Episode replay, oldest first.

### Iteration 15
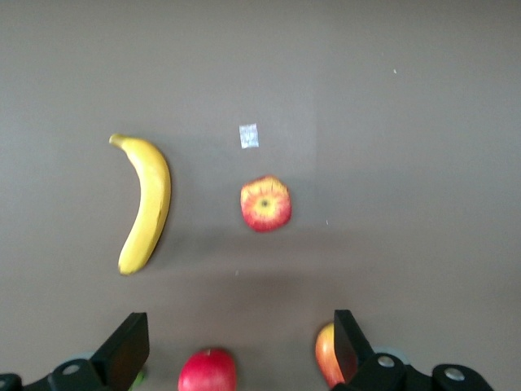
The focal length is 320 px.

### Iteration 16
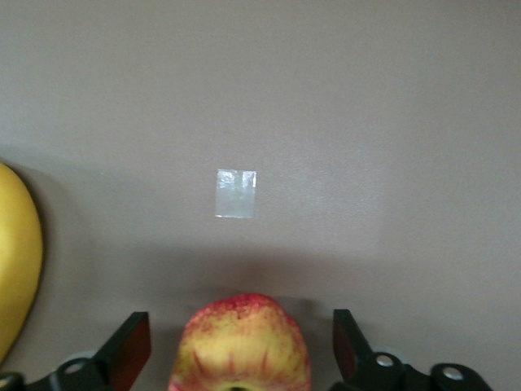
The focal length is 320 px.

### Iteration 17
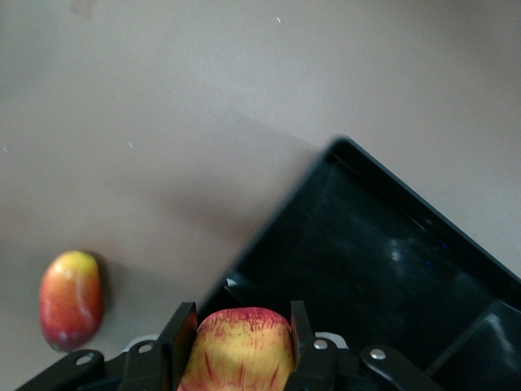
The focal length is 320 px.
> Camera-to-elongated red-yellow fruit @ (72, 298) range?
Roughly 36.1 centimetres.
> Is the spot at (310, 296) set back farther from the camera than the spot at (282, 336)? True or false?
True.
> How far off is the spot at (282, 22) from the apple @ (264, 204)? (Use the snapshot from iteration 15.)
Roughly 24.4 centimetres.
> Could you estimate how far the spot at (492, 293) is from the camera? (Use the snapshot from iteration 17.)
Roughly 40.4 centimetres.
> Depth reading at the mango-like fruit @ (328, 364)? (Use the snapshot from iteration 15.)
Roughly 40.8 centimetres.
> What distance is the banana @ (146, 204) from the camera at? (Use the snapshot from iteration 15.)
Roughly 41.0 centimetres.
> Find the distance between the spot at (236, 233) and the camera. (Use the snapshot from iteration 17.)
Roughly 40.1 centimetres.
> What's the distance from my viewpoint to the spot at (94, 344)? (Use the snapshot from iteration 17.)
Roughly 42.3 centimetres.
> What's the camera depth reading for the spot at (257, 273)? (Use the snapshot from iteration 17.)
Roughly 40.4 centimetres.
